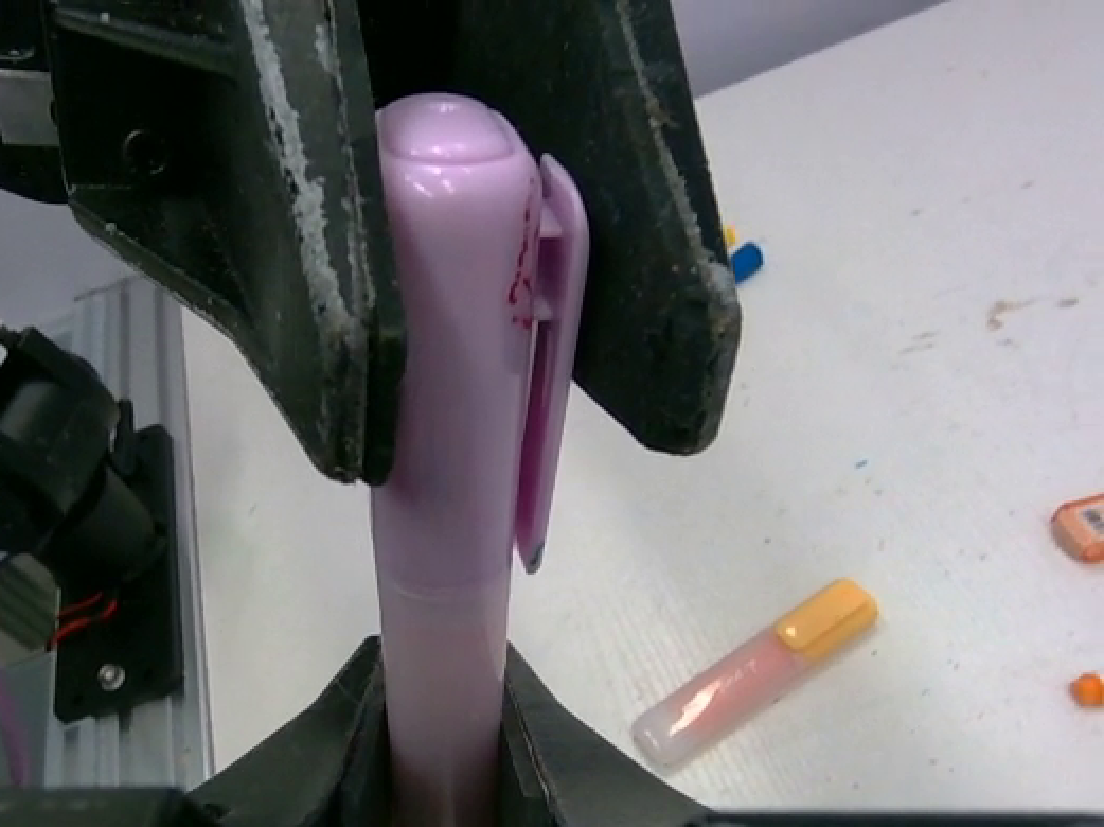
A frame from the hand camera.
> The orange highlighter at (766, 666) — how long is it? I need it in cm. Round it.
Roughly 12 centimetres at its longest.
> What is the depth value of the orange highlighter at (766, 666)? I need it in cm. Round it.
It's about 35 centimetres away.
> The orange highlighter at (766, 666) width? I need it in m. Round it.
0.03 metres, roughly.
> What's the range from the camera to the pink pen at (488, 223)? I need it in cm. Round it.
Approximately 6 centimetres.
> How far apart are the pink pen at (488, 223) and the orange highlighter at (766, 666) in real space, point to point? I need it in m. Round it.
Straight line: 0.33 metres.
